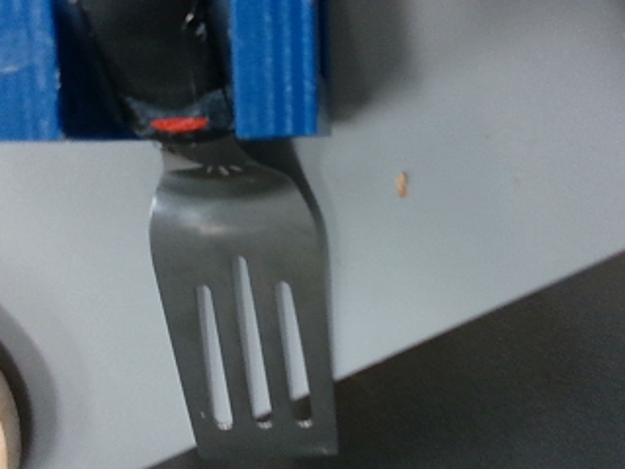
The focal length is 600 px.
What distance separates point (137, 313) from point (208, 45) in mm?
90

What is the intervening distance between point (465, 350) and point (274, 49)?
33.5 centimetres

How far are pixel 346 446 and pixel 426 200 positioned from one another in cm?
26.8

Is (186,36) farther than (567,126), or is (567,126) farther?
(567,126)

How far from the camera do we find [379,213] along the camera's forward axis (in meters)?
0.143

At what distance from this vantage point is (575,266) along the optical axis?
0.146 metres

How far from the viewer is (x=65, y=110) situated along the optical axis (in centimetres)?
9.0

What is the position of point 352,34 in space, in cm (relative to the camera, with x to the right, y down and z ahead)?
(0.7, -4.2, 12.7)

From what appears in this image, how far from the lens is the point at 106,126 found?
103 mm

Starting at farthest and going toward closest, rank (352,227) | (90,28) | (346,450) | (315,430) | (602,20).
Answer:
(346,450)
(315,430)
(352,227)
(602,20)
(90,28)

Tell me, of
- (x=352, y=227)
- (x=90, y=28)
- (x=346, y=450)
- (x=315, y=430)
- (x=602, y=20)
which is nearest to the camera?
(x=90, y=28)

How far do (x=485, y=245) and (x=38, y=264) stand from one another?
0.113m

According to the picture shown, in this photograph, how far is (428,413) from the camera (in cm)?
36.0

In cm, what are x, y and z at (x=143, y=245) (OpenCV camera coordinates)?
(-4.5, 0.3, 15.0)

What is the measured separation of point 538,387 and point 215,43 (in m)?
0.298

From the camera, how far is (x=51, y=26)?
8.5 cm

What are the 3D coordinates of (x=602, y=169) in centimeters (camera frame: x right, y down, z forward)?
(6.3, -1.4, 13.6)

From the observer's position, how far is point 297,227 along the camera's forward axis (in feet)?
0.465

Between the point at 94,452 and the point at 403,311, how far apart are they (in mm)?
104

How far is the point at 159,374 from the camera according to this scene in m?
0.167

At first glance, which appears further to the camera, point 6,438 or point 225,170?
point 6,438

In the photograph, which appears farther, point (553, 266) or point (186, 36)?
point (553, 266)

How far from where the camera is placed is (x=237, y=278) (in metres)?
0.151
